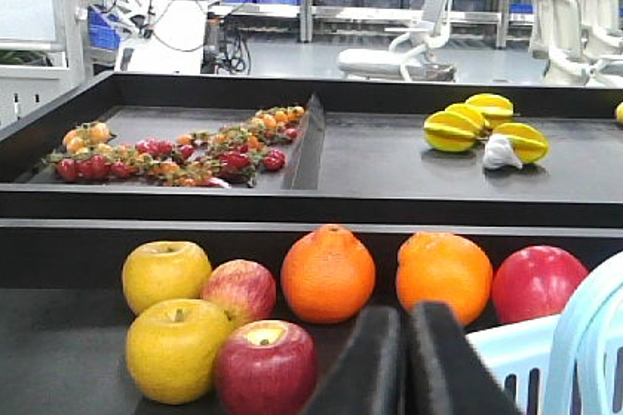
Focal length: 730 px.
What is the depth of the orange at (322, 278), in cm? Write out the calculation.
Actual size: about 8.7 cm
Edge pixels: (287, 299), (368, 253)
Size in the image = sqrt((368 - 287)^2 + (299 - 253)^2) = 93 px
Depth = focal length * actual size / size in the image = 730 * 8.7 / 93 = 68.3 cm
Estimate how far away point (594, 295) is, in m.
0.274
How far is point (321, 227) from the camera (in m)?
0.708
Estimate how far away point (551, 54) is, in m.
2.966
